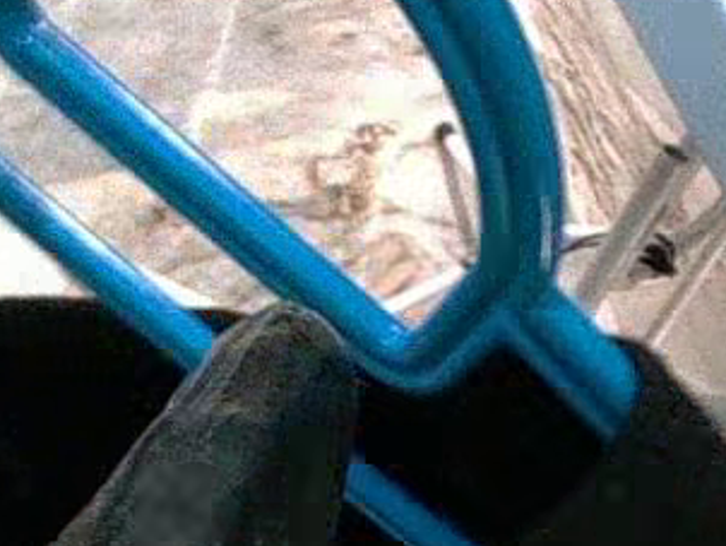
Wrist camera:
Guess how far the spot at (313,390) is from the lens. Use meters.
0.086 meters
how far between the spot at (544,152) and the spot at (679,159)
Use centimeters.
57.6 centimeters
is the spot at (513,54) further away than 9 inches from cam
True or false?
False
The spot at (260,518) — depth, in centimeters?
7.0 centimeters
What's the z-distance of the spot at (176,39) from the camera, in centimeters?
114.5 centimeters
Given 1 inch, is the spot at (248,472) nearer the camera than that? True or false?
False
